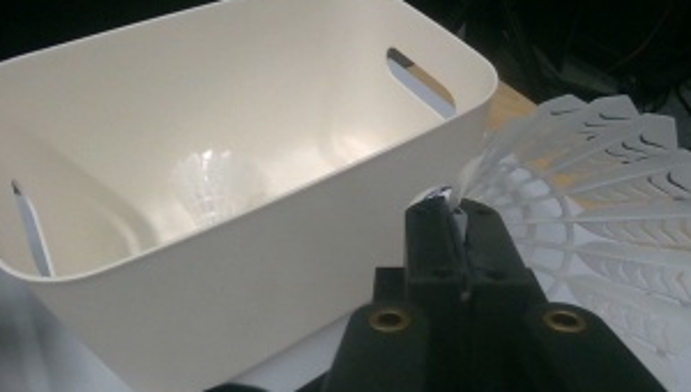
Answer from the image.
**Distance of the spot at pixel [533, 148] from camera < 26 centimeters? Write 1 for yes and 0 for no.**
1

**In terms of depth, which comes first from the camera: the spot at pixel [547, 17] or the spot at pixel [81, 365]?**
spot at pixel [81, 365]

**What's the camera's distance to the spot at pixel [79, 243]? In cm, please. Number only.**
33.2

